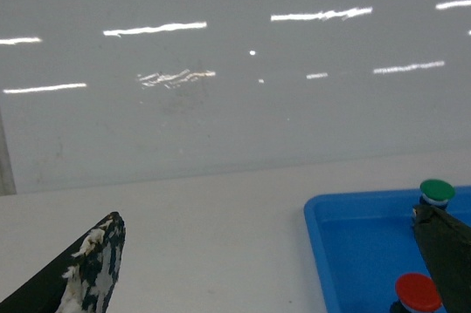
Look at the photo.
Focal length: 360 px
**Question:** What's the approach-axis offset to the green button from the fingertips? Measure in millimetres. Roughly is fine.
**Answer:** 260 mm from the fingertips.

**Question:** Please say if the green button is on the left or right of the tool.
**Answer:** For the green button, it's right.

